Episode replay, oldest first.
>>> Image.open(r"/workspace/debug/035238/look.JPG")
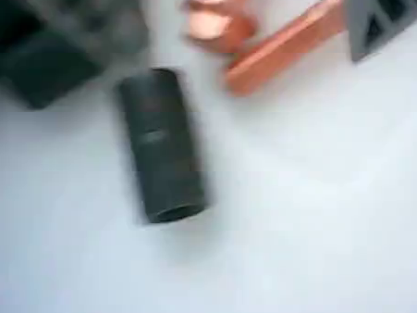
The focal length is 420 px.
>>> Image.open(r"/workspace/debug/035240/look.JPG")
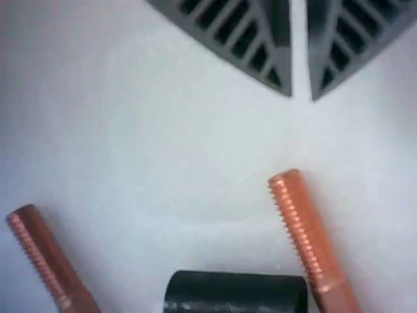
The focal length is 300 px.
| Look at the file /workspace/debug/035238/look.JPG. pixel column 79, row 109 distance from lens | 19cm |
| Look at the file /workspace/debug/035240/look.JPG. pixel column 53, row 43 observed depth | 16cm |
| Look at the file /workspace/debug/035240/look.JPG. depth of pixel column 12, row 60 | 15cm |
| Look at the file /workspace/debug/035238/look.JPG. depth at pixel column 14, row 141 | 19cm |
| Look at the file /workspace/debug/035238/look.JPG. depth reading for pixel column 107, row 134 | 19cm |
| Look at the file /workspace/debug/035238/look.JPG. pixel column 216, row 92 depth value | 20cm |
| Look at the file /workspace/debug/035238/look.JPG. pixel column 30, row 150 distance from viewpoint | 19cm |
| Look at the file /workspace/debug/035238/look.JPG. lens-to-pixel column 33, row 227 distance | 20cm |
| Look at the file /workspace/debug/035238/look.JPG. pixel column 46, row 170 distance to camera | 19cm |
